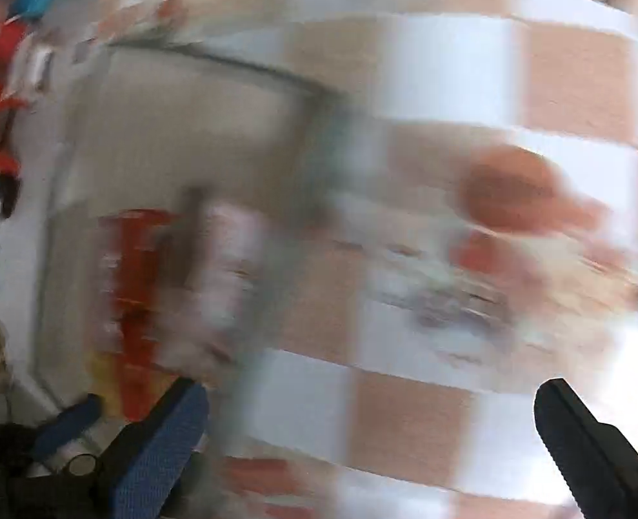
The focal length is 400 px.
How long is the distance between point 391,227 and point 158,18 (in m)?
0.24

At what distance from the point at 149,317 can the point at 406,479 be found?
0.19 metres

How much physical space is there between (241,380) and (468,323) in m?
0.14

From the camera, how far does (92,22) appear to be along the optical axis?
0.965ft

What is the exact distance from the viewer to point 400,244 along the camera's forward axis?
0.19 metres

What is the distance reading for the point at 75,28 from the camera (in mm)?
309

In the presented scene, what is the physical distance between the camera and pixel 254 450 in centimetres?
23.3

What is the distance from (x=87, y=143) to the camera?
280mm

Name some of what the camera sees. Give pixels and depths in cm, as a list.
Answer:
- tray [186, 116]: 23.6 cm
- checked tablecloth [418, 433]: 18.9 cm

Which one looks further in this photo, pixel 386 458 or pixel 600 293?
pixel 386 458

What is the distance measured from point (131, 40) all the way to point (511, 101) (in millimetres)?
285

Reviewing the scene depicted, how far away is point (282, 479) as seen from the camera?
226 millimetres

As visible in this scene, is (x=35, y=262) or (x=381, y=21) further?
(x=35, y=262)

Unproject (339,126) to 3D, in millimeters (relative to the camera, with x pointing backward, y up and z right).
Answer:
(-200, 69, 10)

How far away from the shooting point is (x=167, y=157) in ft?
0.79

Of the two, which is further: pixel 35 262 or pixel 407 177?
pixel 35 262

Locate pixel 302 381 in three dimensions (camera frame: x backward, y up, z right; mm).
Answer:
(-216, -68, -10)

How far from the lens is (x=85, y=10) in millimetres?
304
